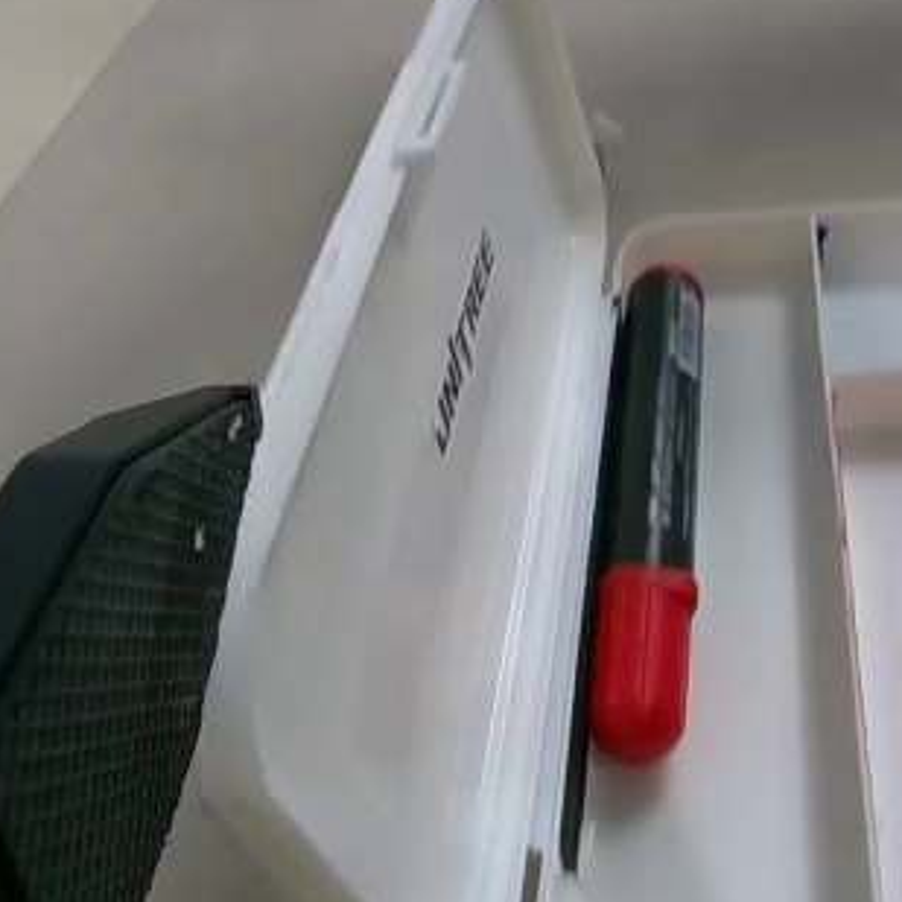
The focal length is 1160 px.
[INFO] the red marker_width: 1.5 cm
[INFO] spatial distance the lid at x=410, y=541 to the red marker at x=649, y=588: 5.3 cm
[INFO] camera-to-red marker distance: 19.6 cm
